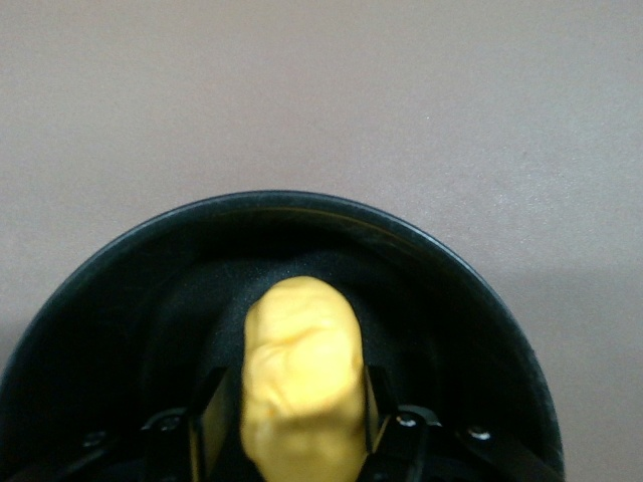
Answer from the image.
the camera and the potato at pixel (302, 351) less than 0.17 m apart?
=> Yep
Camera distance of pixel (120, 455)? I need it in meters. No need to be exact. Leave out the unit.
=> 0.11
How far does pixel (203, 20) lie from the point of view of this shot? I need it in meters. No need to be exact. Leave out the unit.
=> 0.21
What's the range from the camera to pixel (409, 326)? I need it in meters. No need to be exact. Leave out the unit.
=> 0.20
